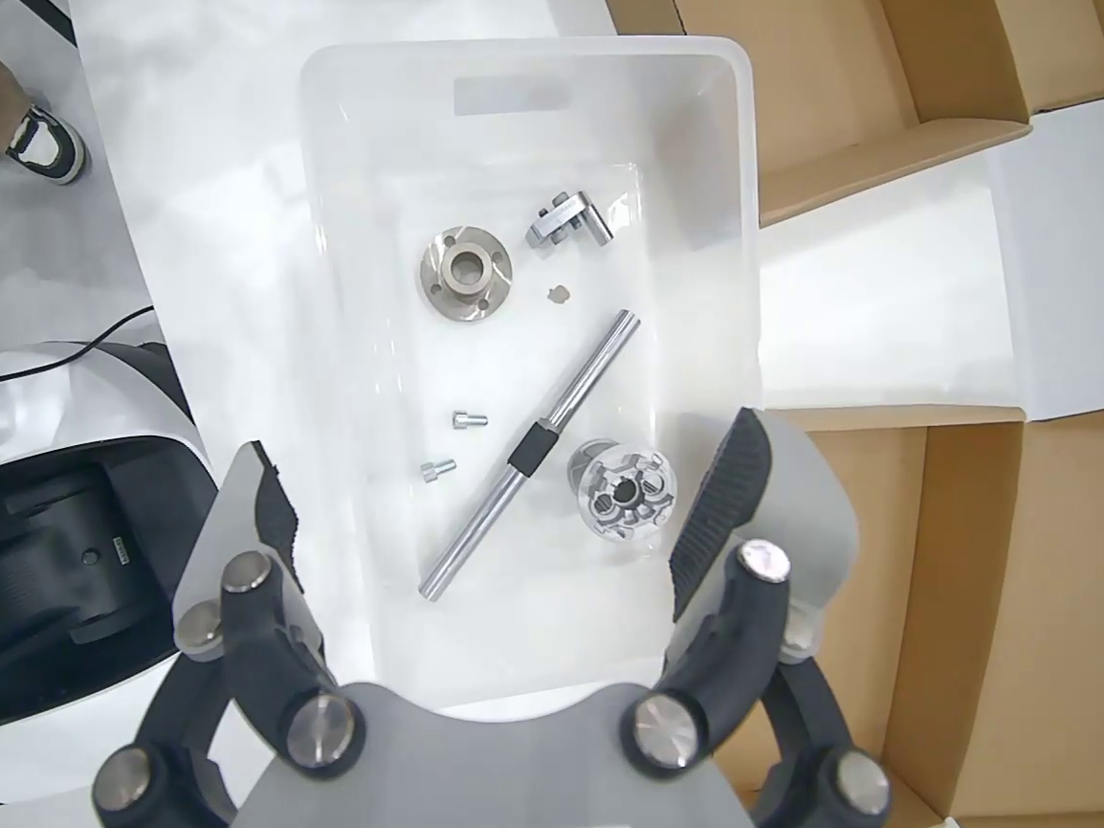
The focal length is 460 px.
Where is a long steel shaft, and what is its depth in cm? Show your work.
Pixel: (577, 389)
Edges: (423, 595), (634, 314)
Size in pixels = √((634 − 423)² + (595 − 314)²) = 351 px
Physical size ≈ 23.3 cm
Depth = focal length × physical size ÷ size in pixels = 460 × 23.3 ÷ 351 = 30.5 cm
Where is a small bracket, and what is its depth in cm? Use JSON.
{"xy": [570, 222], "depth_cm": 29.3}
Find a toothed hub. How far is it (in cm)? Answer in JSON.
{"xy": [621, 491], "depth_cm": 26.4}
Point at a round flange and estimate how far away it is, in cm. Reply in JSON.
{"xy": [467, 271], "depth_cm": 28.4}
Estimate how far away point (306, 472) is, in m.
0.292
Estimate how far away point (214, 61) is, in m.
0.264
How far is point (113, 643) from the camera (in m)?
0.570
